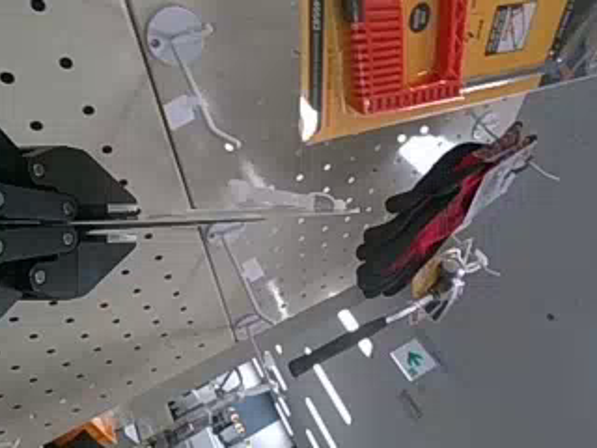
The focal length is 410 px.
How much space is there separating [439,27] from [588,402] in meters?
1.993

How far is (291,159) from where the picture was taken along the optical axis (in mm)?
348

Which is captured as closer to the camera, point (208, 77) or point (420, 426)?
point (208, 77)

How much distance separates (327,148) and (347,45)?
161 mm

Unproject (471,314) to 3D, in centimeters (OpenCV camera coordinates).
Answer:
(91.6, 48.3, 213.3)

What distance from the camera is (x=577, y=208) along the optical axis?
5.263ft

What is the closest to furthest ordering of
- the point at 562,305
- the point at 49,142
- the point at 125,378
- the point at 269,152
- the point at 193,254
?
the point at 49,142 → the point at 269,152 → the point at 193,254 → the point at 125,378 → the point at 562,305

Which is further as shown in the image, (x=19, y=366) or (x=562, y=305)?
(x=562, y=305)

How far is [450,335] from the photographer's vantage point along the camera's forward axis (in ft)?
7.497

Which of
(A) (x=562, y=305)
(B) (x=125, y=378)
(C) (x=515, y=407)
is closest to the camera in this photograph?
(B) (x=125, y=378)

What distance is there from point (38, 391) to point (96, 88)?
1.011 feet

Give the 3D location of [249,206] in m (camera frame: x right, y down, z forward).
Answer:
(-0.044, -0.016, 0.360)

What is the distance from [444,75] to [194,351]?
398mm

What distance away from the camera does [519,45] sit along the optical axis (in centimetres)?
26.7

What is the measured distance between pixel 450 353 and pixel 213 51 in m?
2.418

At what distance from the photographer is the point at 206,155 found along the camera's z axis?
0.301 m

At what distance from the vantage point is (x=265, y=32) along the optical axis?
261 millimetres

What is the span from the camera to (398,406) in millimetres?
2818

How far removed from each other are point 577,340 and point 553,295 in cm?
19.8

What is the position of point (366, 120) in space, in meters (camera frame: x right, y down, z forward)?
(0.039, -0.059, 0.232)

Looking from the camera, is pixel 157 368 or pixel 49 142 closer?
pixel 49 142

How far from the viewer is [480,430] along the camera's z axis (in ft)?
7.129

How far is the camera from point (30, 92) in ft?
0.712
